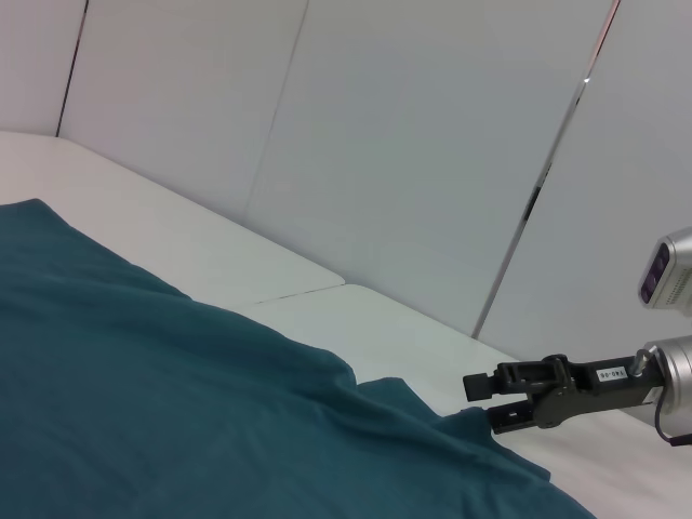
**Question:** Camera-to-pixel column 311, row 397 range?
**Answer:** about 50.5 cm

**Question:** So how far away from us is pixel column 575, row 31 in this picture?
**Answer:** about 74.1 cm

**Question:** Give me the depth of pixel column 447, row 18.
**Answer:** about 80.3 cm

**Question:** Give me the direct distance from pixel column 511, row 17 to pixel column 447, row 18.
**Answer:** about 7.8 cm

